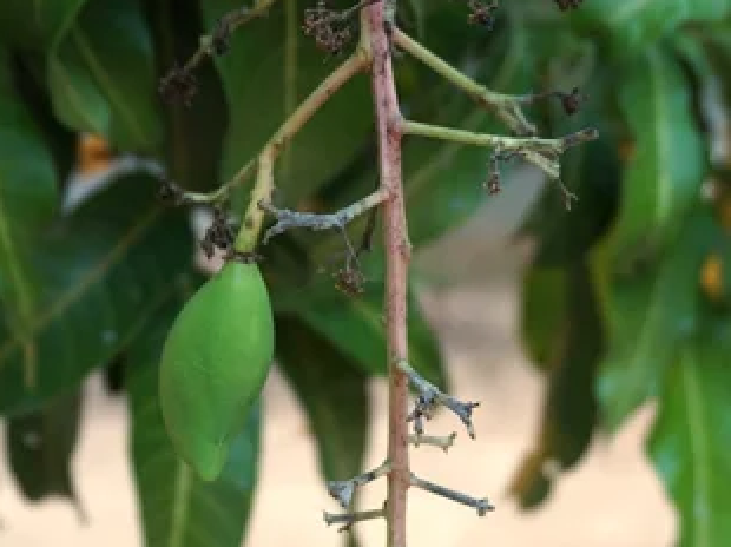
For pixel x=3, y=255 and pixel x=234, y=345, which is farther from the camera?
Pixel x=3, y=255.

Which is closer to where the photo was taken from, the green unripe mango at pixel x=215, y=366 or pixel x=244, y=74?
The green unripe mango at pixel x=215, y=366.

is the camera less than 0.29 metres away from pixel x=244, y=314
Nope.

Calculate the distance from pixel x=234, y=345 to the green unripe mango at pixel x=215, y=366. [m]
0.006 metres.

